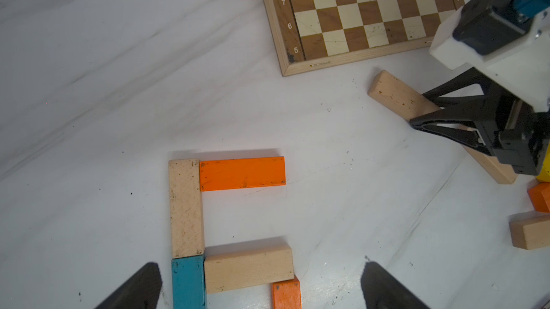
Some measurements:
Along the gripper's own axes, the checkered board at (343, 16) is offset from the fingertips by 3.6 inches to the right, 4.4 inches up and 8.4 inches forward.
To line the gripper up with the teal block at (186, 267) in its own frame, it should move 2.9 inches to the left and 3.7 inches down.
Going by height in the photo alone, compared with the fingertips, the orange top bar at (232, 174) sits higher.
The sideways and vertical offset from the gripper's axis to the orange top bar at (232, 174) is 1.2 inches to the left and 1.1 inches down.
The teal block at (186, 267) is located 5.5 inches from the end effector's fingertips.
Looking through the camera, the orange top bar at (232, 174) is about 8.6 inches away.
